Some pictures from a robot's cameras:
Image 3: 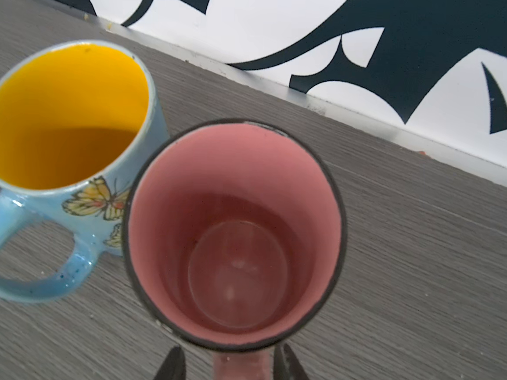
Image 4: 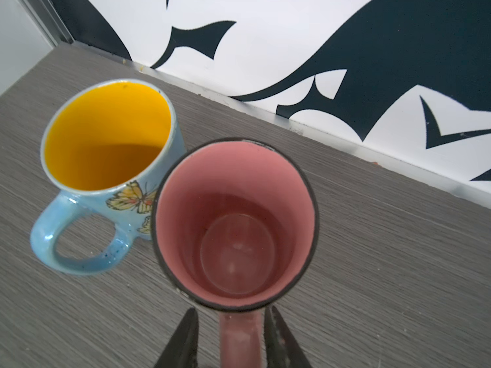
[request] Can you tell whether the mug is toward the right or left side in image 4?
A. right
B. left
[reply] B. left
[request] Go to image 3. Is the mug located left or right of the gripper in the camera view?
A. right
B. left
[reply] B. left
